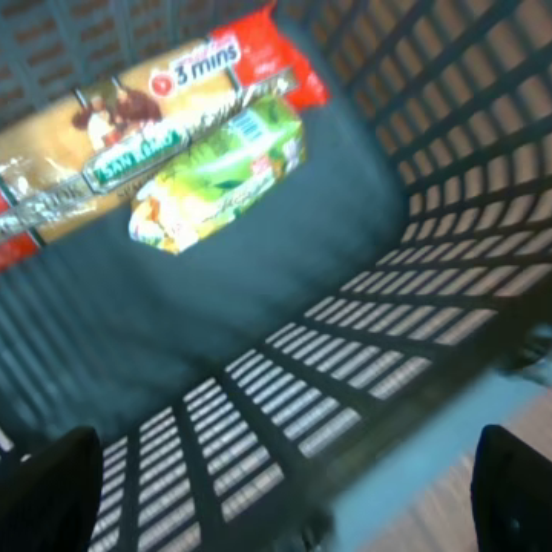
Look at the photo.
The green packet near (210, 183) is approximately 6.0 cm in width.
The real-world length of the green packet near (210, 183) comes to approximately 14.3 cm.
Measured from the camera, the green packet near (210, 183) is 34.6 cm away.
